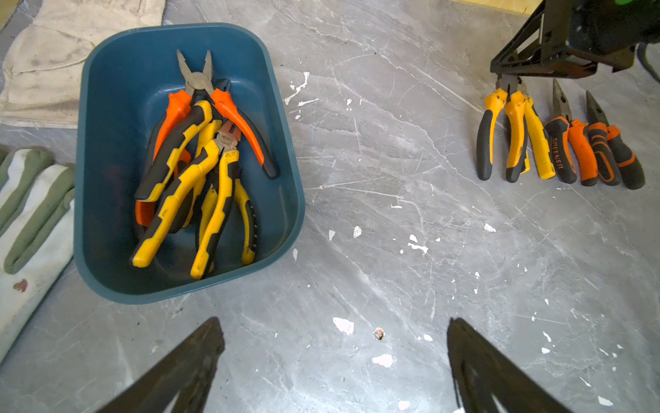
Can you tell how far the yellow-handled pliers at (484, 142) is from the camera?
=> The camera's distance to the yellow-handled pliers at (484, 142) comes out to 0.301 m.
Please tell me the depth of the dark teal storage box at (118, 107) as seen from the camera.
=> Relative to the camera, the dark teal storage box at (118, 107) sits at a depth of 0.231 m.
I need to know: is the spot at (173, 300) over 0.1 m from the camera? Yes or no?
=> yes
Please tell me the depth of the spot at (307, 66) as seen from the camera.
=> The picture puts the spot at (307, 66) at a depth of 0.325 m.
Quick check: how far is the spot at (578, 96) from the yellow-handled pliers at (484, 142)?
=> As the crow flies, the spot at (578, 96) to the yellow-handled pliers at (484, 142) is 0.236 m.
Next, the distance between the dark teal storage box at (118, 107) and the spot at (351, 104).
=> Straight-line distance, the dark teal storage box at (118, 107) to the spot at (351, 104): 0.257 m.
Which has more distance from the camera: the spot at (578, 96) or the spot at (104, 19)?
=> In this photo, of the spot at (104, 19) and the spot at (578, 96), the more distant one is the spot at (578, 96).
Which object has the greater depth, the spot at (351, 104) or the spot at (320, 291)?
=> In terms of distance to the camera, between the spot at (351, 104) and the spot at (320, 291) the larger belongs to the spot at (351, 104).
